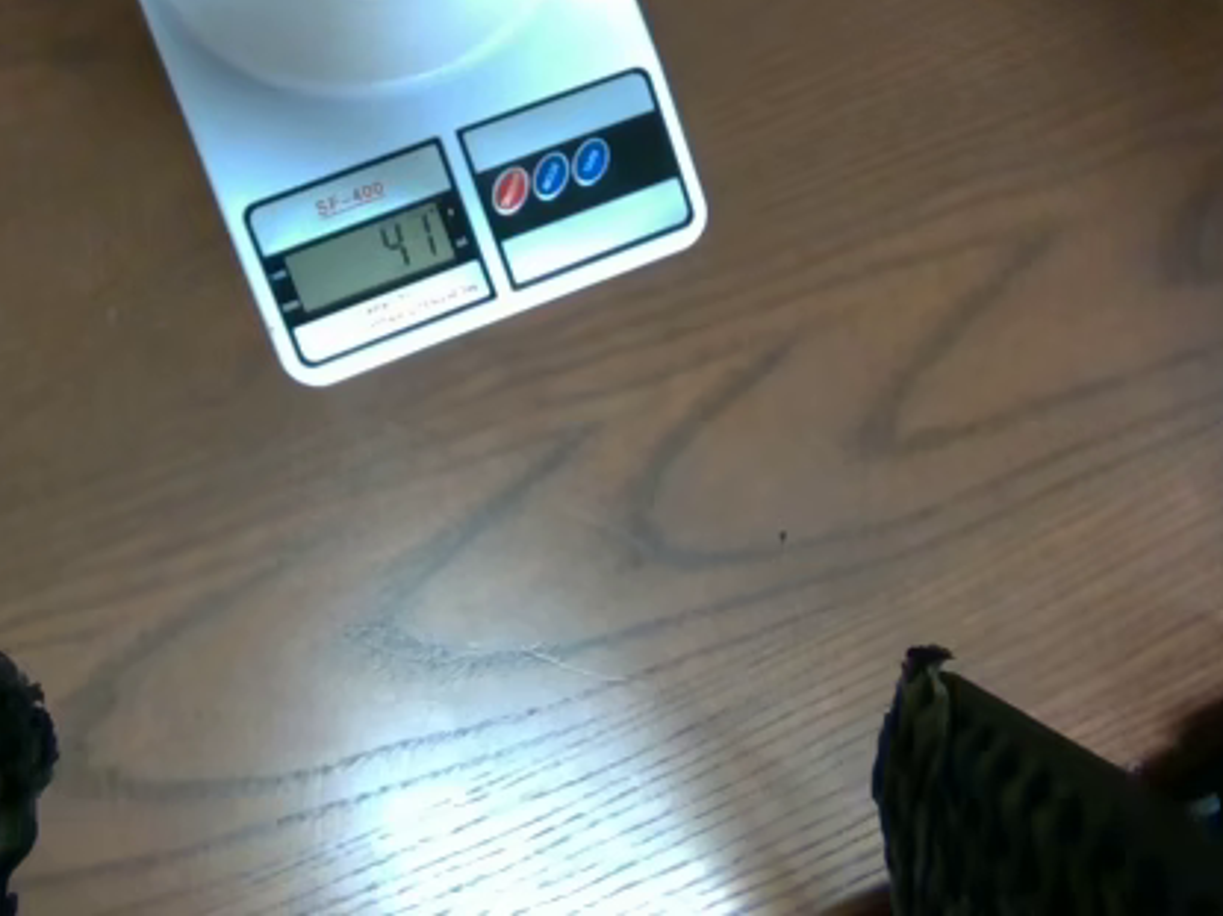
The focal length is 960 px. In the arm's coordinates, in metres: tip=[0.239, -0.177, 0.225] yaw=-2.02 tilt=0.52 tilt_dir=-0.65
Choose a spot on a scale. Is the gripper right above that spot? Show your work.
Scale: at (428, 110)
Going straight down, the gripper lands at: (388, 521)
Offset right in the image ≈ 0.010 m
Offset up in the image ≈ 0.134 m
Image right, in the arm's axes = (cos(yaw), sin(yaw)) = (cos(-2.02), sin(-2.02)) = (-0.434, -0.901)
Image up, in the arm's axes = (-sin(yaw), cos(yaw)) = (0.901, -0.434)
Move = offset right × image right + offset up × image up = 0.010 × (-0.434, -0.901) + 0.134 × (0.901, -0.434) = (0.116, -0.067) m
Goal = tip + move = (0.239, -0.177) + (0.116, -0.067) = (0.355, -0.244) m
Distance to move = √(0.116² + (-0.067)²) = 0.134 m
Lined up (within 0.02 m)? 0.134 ≥ 0.02, so no
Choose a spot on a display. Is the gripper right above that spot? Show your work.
Display: at (378, 254)
Going straight down, the gripper lands at: (388, 521)
Offset right in the image ≈ -0.005 m
Offset up in the image ≈ 0.088 m
Image right, in the arm's axes = (cos(yaw), sin(yaw)) = (cos(-2.02), sin(-2.02)) = (-0.434, -0.901)
Image up, in the arm's axes = (-sin(yaw), cos(yaw)) = (0.901, -0.434)
Move = offset right × image right + offset up × image up = -0.005 × (-0.434, -0.901) + 0.088 × (0.901, -0.434) = (0.081, -0.034) m
Goal = tip + move = (0.239, -0.177) + (0.081, -0.034) = (0.320, -0.211) m
Distance to move = √(0.081² + (-0.034)²) = 0.088 m
Lined up (within 0.02 m)? 0.088 ≥ 0.02, so no
